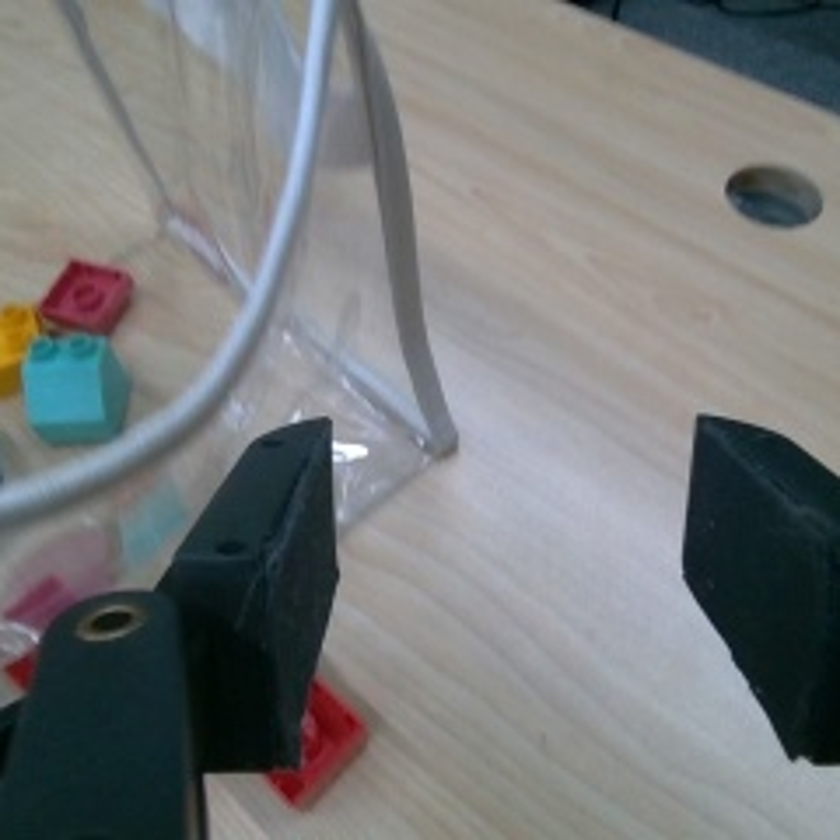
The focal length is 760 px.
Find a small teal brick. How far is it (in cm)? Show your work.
Pixel: (75, 376)
Endpoints: (77, 334), (77, 442)
Apparent size = 442 - 334 = 108 px
Physical size ≈ 4.4 cm
Distance = focal length · physical size / apparent size = 760 · 4.4 / 108 = 31.0 cm
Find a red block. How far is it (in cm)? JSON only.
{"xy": [85, 306], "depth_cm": 34.5}
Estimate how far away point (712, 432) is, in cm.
9.8
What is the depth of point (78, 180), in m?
0.411
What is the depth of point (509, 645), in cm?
26.9
